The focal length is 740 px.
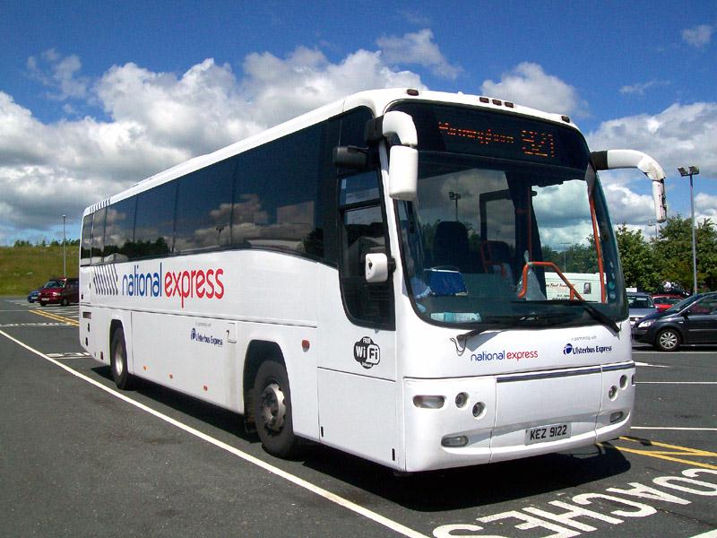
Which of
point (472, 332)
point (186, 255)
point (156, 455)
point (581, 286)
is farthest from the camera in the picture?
point (186, 255)

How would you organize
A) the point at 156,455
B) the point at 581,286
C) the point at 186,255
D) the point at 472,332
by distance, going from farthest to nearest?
the point at 186,255, the point at 156,455, the point at 581,286, the point at 472,332

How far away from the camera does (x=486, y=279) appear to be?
19.5 feet

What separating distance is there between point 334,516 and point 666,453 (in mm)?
3929

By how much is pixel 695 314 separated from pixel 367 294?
16603mm

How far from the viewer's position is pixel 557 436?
5969mm

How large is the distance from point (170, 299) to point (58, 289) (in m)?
45.8

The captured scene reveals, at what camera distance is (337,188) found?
6434 millimetres

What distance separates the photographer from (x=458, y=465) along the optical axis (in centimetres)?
550

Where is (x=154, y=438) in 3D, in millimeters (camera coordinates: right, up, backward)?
(-2354, -1961, -8570)

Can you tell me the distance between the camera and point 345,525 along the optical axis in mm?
5355

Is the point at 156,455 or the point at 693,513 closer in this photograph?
the point at 693,513

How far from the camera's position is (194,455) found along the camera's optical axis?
7.69 m

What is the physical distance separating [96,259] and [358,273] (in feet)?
30.2

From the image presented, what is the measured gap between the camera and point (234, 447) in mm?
8039

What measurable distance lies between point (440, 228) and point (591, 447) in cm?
356

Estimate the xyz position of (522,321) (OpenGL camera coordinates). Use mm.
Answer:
(1281, -411, -5812)

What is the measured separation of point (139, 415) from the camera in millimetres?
10125

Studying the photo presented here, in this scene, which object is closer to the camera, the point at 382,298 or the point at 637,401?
the point at 382,298

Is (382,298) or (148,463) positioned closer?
(382,298)

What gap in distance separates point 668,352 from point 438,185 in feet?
51.7

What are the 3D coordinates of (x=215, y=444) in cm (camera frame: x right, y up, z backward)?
(-159, -195, -826)

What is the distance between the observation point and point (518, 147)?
6.47 m
